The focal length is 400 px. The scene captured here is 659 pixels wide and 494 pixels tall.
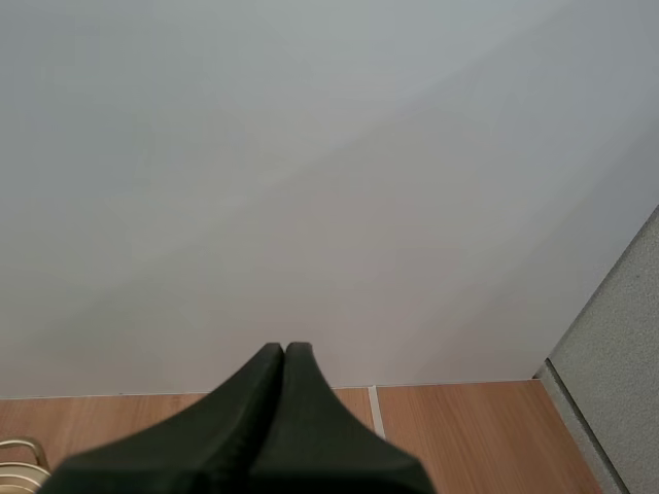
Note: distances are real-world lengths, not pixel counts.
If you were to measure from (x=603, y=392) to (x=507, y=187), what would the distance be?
320 mm

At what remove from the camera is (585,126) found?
0.343 m

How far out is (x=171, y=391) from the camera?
551 mm

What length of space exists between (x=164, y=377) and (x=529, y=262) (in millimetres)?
478

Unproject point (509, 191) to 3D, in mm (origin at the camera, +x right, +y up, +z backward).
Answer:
(170, 57, -381)

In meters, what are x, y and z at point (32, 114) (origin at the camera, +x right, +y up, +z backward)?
(-0.220, 0.100, -0.291)

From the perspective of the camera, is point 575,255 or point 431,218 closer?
point 431,218

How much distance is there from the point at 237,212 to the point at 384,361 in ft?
1.007

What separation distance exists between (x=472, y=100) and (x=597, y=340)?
1.233 feet

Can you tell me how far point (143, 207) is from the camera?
352 millimetres

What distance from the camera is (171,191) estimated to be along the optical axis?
1.131 feet

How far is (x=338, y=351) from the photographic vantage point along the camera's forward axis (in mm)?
522

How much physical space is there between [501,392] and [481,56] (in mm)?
487

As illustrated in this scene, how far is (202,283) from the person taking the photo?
420 millimetres

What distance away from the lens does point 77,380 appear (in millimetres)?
514

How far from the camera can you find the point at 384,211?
1.248 ft

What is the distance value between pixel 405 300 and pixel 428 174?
0.548ft

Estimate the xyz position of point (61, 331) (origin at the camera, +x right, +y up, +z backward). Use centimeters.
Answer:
(-30.8, -9.2, -44.9)

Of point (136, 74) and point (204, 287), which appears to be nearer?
point (136, 74)

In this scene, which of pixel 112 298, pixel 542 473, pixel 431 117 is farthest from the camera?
pixel 542 473

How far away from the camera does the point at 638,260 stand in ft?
1.454

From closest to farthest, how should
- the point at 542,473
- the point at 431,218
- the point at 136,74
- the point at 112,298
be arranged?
the point at 136,74 < the point at 431,218 < the point at 112,298 < the point at 542,473

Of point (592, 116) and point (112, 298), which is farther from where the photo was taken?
point (112, 298)
